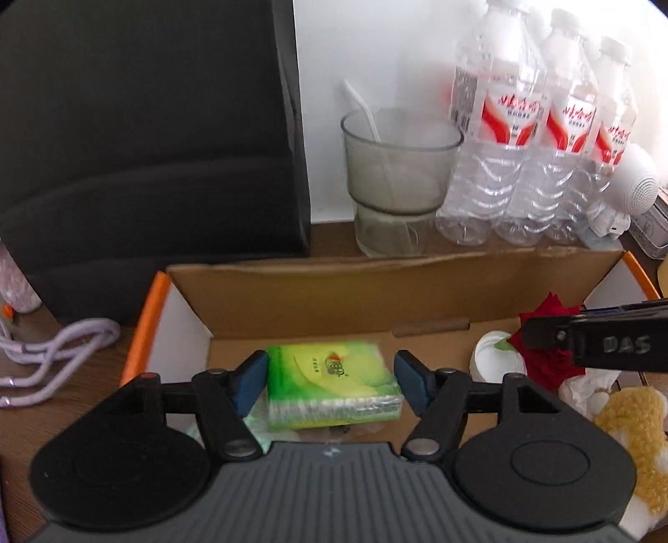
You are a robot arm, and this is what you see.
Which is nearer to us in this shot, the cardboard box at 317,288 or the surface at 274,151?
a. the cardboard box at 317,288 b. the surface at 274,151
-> b. the surface at 274,151
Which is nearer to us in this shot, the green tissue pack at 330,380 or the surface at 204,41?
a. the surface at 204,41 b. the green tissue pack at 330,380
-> a. the surface at 204,41
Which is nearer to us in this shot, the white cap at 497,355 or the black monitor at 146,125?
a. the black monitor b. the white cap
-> a. the black monitor
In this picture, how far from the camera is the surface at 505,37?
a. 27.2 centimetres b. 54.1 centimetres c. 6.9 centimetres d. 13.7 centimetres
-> d. 13.7 centimetres
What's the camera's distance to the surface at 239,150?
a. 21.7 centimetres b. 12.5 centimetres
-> b. 12.5 centimetres
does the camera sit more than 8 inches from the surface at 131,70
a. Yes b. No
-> b. No
